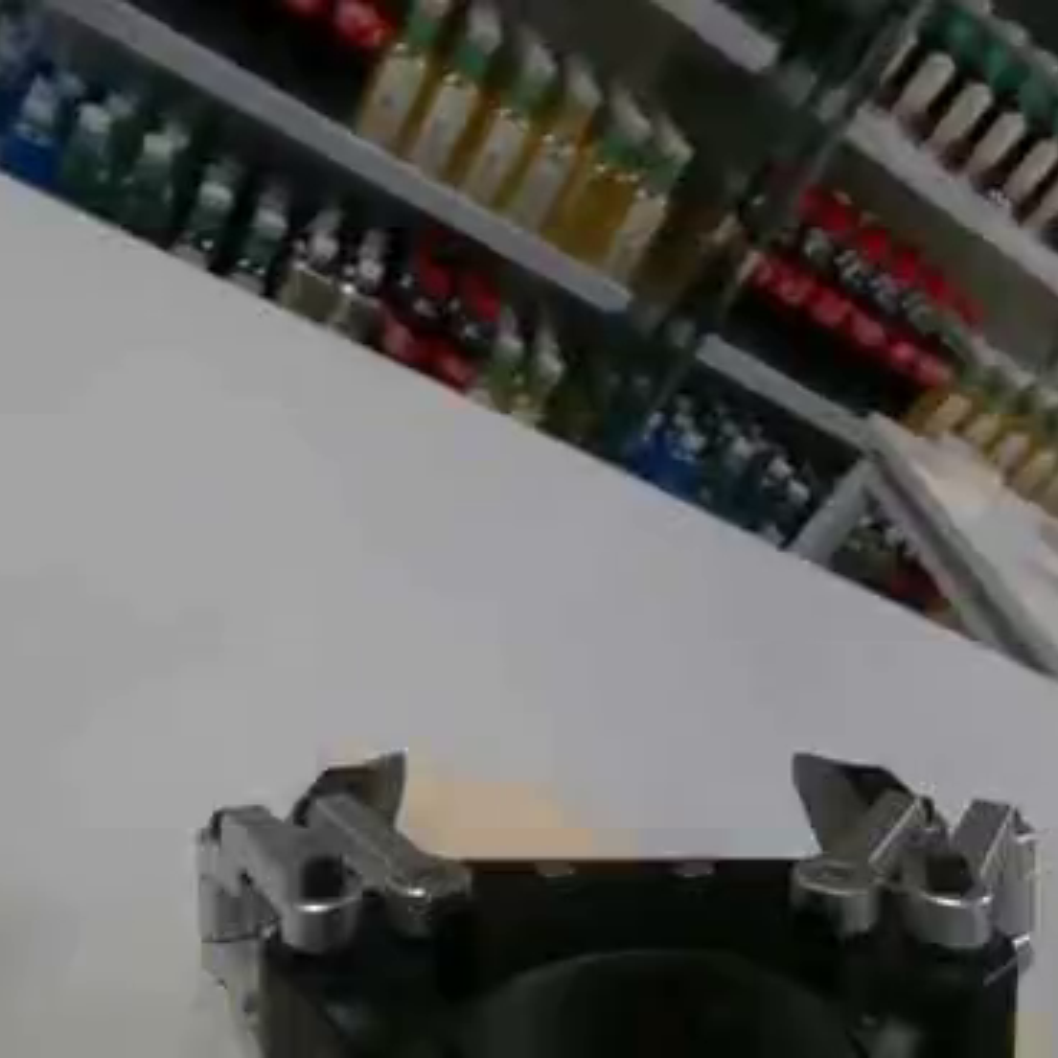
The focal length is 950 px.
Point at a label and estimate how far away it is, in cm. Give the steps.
Pixel: (504, 142)
Edges: (477, 195), (514, 121)
Apparent size = sqrt((514 - 477)^2 + (195 - 121)^2) = 83 px
Actual size ≈ 10.4 cm
Depth = focal length * actual size / apparent size = 950 * 10.4 / 83 = 119.0 cm
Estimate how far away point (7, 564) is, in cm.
29.2
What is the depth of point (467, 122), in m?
1.212
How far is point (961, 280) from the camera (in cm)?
174.5
